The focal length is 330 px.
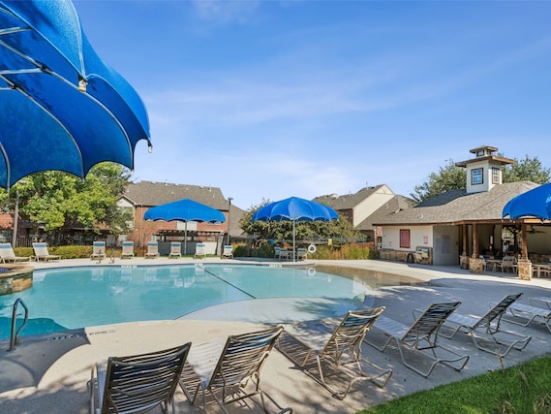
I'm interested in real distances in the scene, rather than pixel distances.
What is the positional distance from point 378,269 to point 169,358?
16.4 meters

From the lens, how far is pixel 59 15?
2.17 m

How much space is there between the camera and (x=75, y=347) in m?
4.92

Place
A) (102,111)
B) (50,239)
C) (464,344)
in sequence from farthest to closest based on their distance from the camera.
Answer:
(50,239) → (464,344) → (102,111)

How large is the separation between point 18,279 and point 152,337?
8.15 m

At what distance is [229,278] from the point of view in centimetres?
1461

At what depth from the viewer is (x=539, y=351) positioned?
551 cm

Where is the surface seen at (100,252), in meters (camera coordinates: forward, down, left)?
(18.67, 2.64, 10.13)

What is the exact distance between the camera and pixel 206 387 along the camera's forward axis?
10.2ft

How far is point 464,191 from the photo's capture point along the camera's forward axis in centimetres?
2379

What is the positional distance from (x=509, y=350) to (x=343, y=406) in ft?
11.8

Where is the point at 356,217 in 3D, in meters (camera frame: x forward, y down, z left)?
(40.36, 1.32, -9.89)

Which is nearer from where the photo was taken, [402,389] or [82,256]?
[402,389]

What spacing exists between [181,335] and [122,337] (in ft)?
3.22

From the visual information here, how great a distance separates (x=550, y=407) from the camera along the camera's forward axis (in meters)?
3.36

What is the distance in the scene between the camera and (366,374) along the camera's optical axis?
4316 mm

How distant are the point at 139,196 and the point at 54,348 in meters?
33.8

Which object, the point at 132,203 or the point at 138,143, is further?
the point at 132,203

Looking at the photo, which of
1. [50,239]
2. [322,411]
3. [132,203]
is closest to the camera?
[322,411]

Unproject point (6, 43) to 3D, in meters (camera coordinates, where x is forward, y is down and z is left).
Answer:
(2.69, -1.37, 2.26)

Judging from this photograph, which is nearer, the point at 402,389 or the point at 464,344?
the point at 402,389

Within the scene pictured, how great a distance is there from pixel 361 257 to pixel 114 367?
867 inches

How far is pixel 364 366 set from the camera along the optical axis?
458 cm
